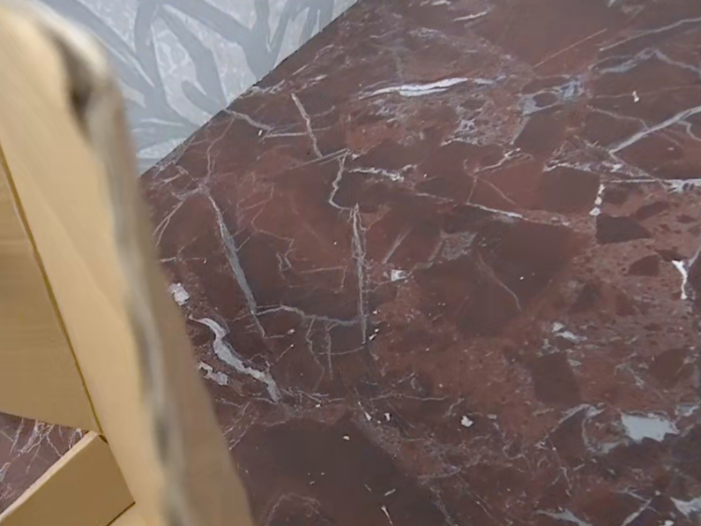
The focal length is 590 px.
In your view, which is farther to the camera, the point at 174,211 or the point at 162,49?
the point at 162,49

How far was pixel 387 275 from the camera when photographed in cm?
42.8

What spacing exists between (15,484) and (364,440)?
0.857 feet

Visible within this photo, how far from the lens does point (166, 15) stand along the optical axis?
0.721 metres

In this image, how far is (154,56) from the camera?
2.374ft

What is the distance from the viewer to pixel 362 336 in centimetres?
39.2

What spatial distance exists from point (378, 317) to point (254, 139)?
30.3cm

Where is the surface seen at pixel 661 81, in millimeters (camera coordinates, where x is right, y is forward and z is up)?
(204, 488, 110)

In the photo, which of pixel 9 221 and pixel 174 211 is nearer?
pixel 9 221

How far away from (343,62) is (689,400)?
1.599 ft

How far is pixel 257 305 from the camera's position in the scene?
0.445 metres

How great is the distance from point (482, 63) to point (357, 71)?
131mm

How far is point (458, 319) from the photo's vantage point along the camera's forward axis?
380 mm

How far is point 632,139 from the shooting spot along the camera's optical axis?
453 mm

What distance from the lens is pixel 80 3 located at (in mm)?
655

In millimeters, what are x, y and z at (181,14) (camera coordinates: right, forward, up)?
(-206, 731, 270)

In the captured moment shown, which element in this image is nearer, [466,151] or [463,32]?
[466,151]

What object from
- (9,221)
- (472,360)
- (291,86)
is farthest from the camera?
(291,86)

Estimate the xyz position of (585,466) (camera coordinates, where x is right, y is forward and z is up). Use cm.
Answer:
(10.6, 29.4, -9.0)

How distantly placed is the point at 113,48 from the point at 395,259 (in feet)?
1.497

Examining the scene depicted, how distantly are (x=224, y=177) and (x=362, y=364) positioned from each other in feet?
0.970

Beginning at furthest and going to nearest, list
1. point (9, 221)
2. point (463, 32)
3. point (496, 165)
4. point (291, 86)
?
point (291, 86)
point (463, 32)
point (496, 165)
point (9, 221)

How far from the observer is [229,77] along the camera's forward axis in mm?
797
